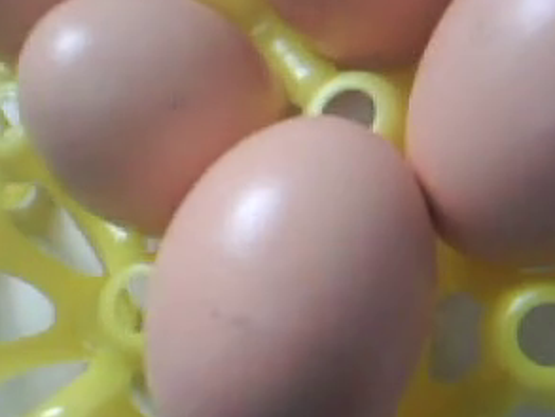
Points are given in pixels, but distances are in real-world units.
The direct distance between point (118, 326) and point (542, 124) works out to 8.0 centimetres.
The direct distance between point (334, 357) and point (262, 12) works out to 7.6 centimetres.
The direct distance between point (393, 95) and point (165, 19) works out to 3.9 centimetres.
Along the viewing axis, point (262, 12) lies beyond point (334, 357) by 5.1 centimetres.
